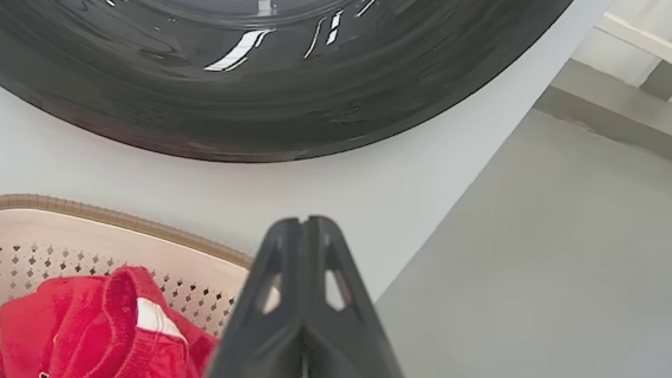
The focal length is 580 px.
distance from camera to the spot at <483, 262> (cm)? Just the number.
93.4

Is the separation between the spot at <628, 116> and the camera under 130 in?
yes

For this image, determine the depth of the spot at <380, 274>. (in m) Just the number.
0.565

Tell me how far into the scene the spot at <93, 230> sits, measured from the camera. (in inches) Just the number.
19.1

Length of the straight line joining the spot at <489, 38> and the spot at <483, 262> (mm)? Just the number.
607

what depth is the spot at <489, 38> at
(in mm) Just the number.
386

